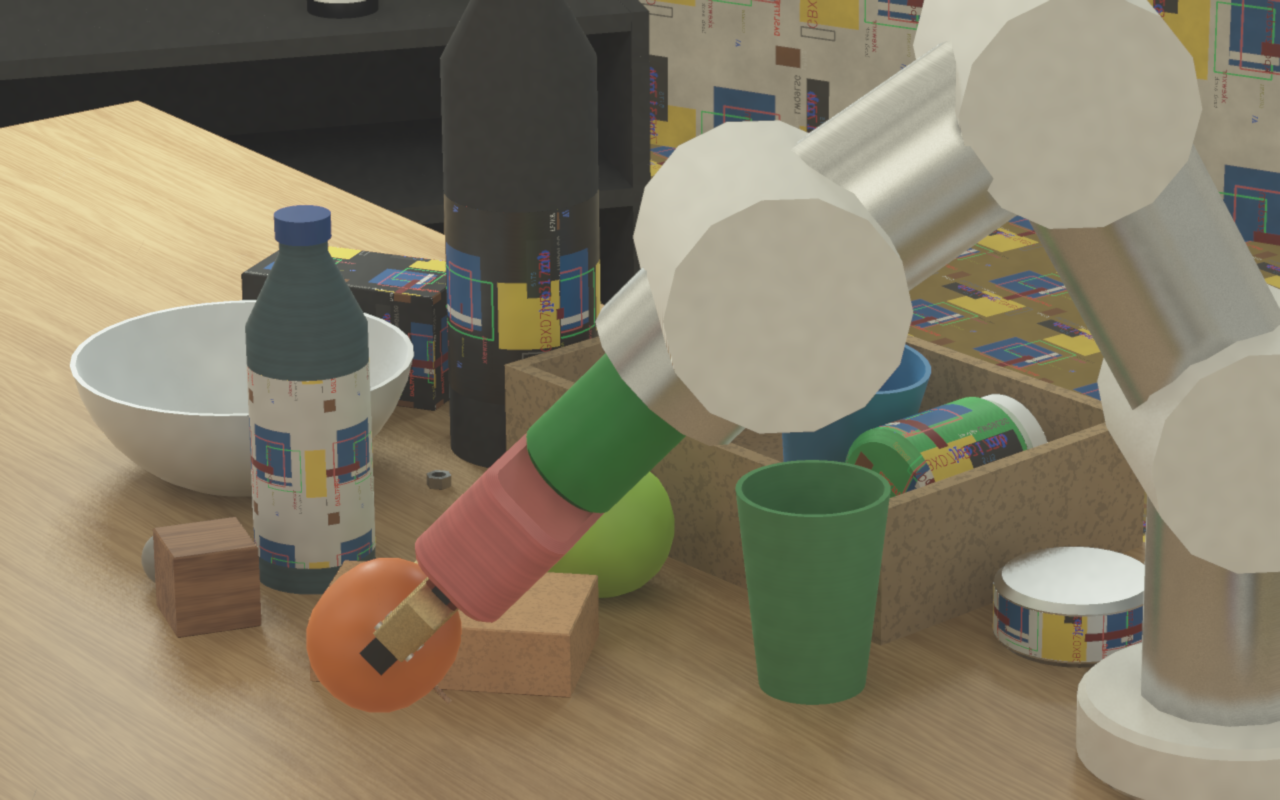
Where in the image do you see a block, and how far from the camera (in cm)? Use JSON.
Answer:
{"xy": [207, 577], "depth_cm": 222.5}

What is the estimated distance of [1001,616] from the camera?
2.20 meters

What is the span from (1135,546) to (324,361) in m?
0.46

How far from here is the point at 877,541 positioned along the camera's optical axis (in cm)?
212.4

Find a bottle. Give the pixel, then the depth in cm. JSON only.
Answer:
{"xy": [309, 412], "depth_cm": 224.8}

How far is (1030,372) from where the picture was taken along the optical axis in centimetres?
510.9

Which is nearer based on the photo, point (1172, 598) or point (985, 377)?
point (1172, 598)

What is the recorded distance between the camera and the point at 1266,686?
79.84 inches

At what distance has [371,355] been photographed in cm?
249.2

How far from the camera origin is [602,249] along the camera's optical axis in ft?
13.77

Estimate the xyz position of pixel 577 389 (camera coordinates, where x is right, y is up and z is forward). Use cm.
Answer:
(-2.8, 0.5, 194.5)

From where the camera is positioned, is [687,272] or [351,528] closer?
[687,272]

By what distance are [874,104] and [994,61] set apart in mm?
61

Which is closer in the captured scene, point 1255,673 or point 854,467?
point 1255,673

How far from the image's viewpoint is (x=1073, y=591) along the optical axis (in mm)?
2189

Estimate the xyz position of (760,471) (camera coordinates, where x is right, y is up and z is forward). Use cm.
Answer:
(6.1, -3.6, 215.7)

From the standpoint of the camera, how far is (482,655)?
2156 millimetres

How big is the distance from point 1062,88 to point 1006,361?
3262mm

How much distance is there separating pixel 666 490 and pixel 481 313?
0.18m
